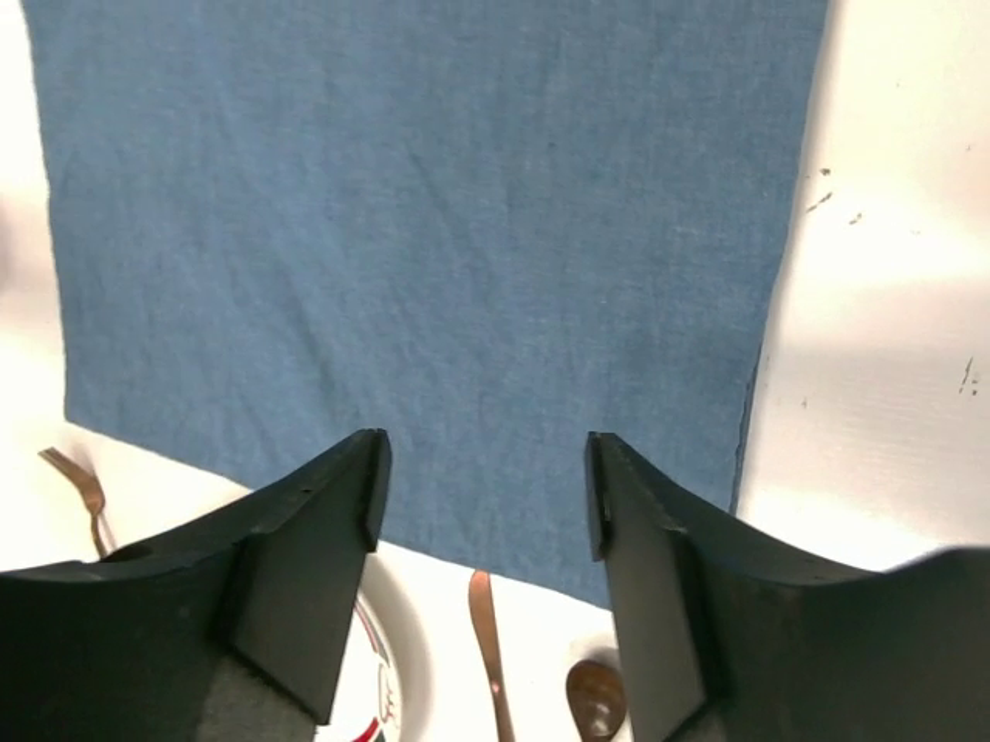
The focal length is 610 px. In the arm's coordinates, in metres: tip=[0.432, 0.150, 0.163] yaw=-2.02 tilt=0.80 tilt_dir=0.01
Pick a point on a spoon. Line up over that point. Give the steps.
Spoon: pixel (596, 696)
Going straight down, the gripper lands at: (627, 360)
Error right in the image ≈ -0.009 m
Error up in the image ≈ -0.171 m
Image right, in the arm's axes = (cos(yaw), sin(yaw)) = (cos(-2.02), sin(-2.02)) = (-0.434, -0.901)
Image up, in the arm's axes = (-sin(yaw), cos(yaw)) = (0.901, -0.434)
Move = error right · image right + error up · image up = -0.009 · (-0.434, -0.901) + (-0.171) · (0.901, -0.434) = (-0.150, 0.082) m
Goal = tip + move = (0.432, 0.150) + (-0.150, 0.082) = (0.282, 0.232) m
Distance to move = √((-0.150)² + 0.082²) = 0.171 m
Lined up before the move (within 0.02 m)? 0.171 ≥ 0.02, so no
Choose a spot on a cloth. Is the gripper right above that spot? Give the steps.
Cloth: pixel (475, 228)
Going straight down, the gripper lands at: (627, 360)
Error right in the image ≈ -0.074 m
Error up in the image ≈ 0.060 m
Image right, in the arm's axes = (cos(yaw), sin(yaw)) = (cos(-2.02), sin(-2.02)) = (-0.434, -0.901)
Image up, in the arm's axes = (-sin(yaw), cos(yaw)) = (0.901, -0.434)
Move = error right · image right + error up · image up = -0.074 · (-0.434, -0.901) + 0.060 · (0.901, -0.434) = (0.086, 0.041) m
Goal = tip + move = (0.432, 0.150) + (0.086, 0.041) = (0.518, 0.191) m
Distance to move = √(0.086² + 0.041²) = 0.095 m
Lined up (within 0.02 m)? 0.095 ≥ 0.02, so no
